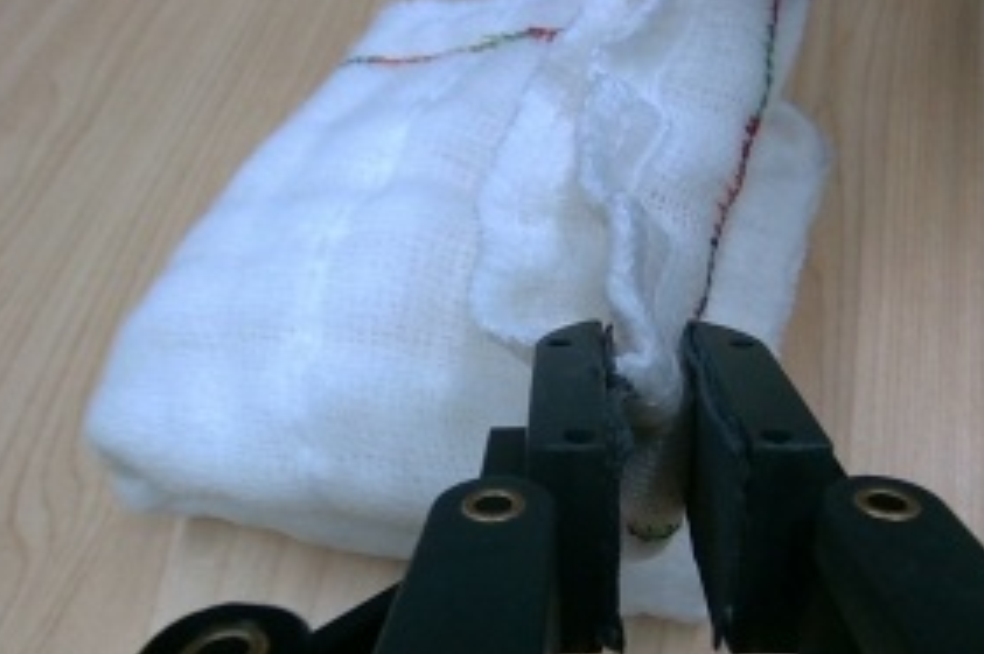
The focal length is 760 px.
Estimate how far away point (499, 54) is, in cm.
15.5
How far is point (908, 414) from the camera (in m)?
0.15
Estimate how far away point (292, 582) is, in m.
0.15
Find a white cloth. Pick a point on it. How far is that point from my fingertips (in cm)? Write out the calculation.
Where the fingertips would meet: pixel (659, 423), depth ~ 11.2 cm
White cloth: pixel (544, 169), depth ~ 10.9 cm
Forward = object depth - fingertip depth = 10.9 - 11.2 = -0.3 cm
Right of the fingertips ~ -1.7 cm
Down from the fingertips ~ -3.6 cm
Distance = sqrt(forward**2 + right**2 + down**2) = sqrt((-0.3)**2 + (-1.7)**2 + (-3.6)**2) = 4.0 cm
